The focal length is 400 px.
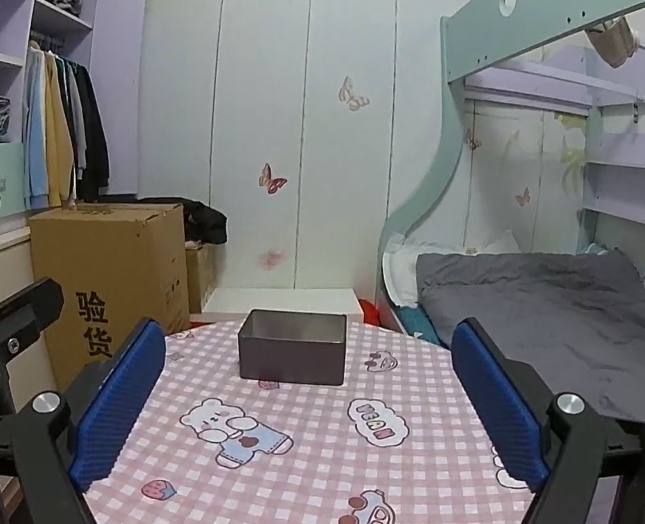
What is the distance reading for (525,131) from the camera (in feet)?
5.512

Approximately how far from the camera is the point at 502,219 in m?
1.785

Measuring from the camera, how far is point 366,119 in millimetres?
1633

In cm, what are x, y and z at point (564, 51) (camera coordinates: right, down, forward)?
(128.5, -104.5, 156.9)

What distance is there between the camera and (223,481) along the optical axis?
1.090 feet

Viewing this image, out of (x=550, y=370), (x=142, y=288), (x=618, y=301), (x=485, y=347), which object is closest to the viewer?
(x=485, y=347)

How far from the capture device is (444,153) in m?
1.670

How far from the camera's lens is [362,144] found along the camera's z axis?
1663 millimetres

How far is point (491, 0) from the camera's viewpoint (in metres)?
1.047

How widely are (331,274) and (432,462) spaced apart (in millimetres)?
1453

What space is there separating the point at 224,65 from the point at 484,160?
49.66 inches

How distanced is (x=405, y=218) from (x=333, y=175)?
14.67 inches

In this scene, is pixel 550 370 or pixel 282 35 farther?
pixel 282 35

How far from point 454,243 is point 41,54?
1902 millimetres

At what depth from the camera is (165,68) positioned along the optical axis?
1505 mm

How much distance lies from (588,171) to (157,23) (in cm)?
228.2

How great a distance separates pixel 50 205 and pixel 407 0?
1.714 meters

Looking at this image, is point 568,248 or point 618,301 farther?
point 568,248

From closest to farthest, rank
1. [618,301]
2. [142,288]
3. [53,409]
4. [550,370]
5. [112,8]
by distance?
1. [53,409]
2. [550,370]
3. [142,288]
4. [618,301]
5. [112,8]

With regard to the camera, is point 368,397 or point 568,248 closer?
point 368,397

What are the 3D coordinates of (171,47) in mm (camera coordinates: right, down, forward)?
(-673, -935, 1481)

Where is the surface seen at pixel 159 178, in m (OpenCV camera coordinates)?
(-0.725, -0.361, 1.634)

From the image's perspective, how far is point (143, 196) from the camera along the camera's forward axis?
1646 millimetres
